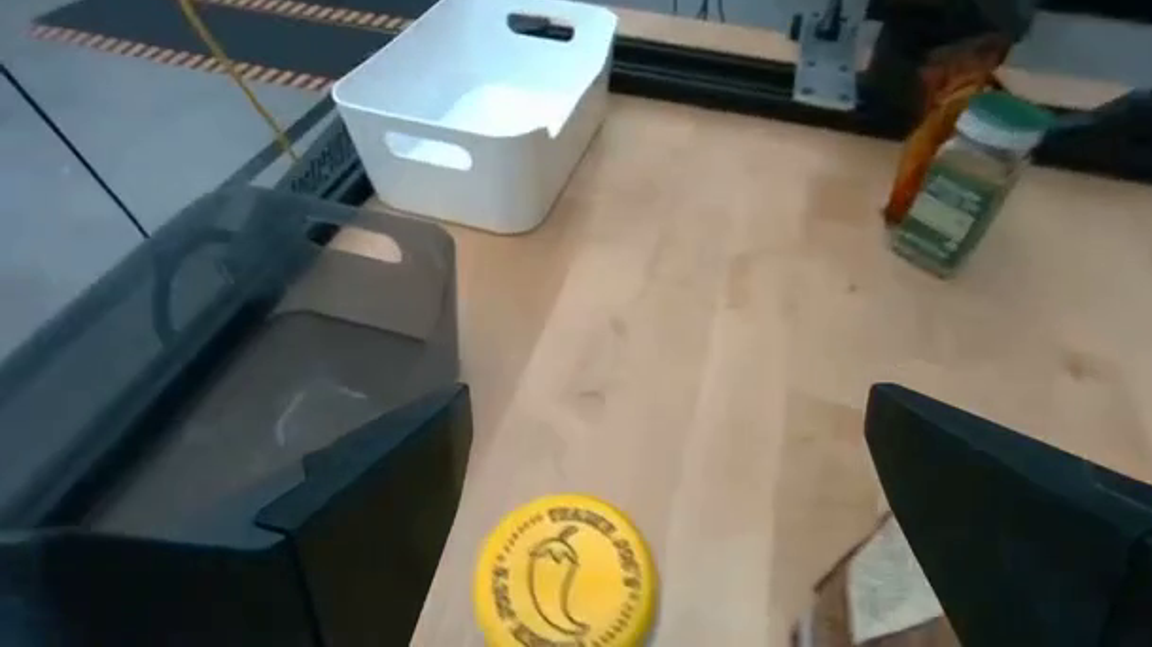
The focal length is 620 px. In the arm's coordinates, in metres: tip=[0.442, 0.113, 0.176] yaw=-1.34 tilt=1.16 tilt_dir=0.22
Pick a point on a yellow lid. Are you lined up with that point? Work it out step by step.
Yellow lid: pixel (564, 572)
Going straight down, the gripper lands at: (642, 581)
Offset right in the image ≈ -0.020 m
Offset up in the image ≈ 0.002 m
Image right, in the arm's axes = (cos(yaw), sin(yaw)) = (cos(-1.34), sin(-1.34)) = (0.229, -0.973)
Image up, in the arm's axes = (-sin(yaw), cos(yaw)) = (0.973, 0.229)
Move = offset right * image right + offset up * image up = -0.020 * (0.229, -0.973) + 0.002 * (0.973, 0.229) = (-0.003, 0.020) m
Target = tip + move = (0.442, 0.113) + (-0.003, 0.020) = (0.439, 0.133) m
Length of the move = sqrt((-0.003)^2 + 0.020^2) = 0.02022 m
Lined up (within 0.02 m)? 0.02022 >= 0.02, so no
